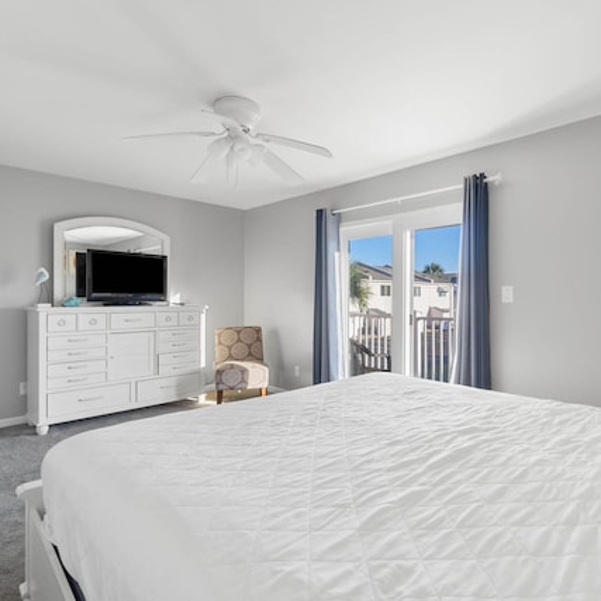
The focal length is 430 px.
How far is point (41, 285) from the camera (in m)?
4.113
